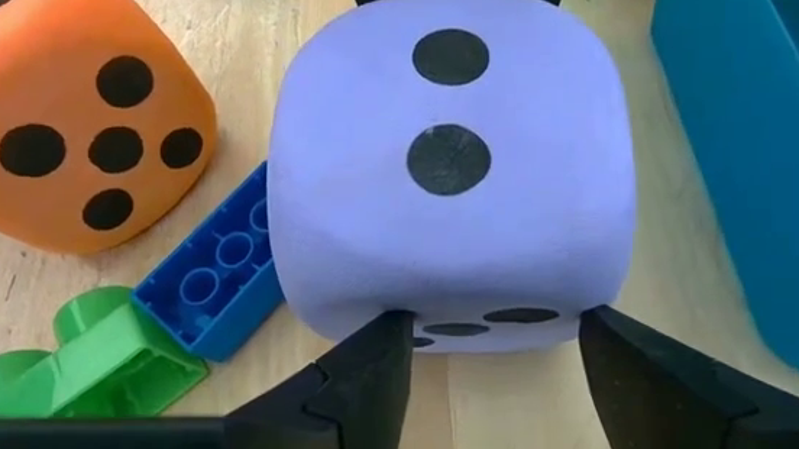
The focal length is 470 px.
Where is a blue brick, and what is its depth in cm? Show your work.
Location: (217, 273)
Endpoints: (195, 227), (276, 309)
Apparent span = √((276 − 195)² + (309 − 227)²) = 115 px
True span ≈ 3.8 cm
Depth = focal length × true span ÷ apparent span = 470 × 3.8 ÷ 115 = 15.5 cm
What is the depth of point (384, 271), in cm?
9.1
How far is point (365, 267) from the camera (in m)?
0.091
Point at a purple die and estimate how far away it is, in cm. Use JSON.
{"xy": [447, 167], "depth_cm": 9.4}
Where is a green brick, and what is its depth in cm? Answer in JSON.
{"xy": [102, 359], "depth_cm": 13.4}
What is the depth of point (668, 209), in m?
0.181
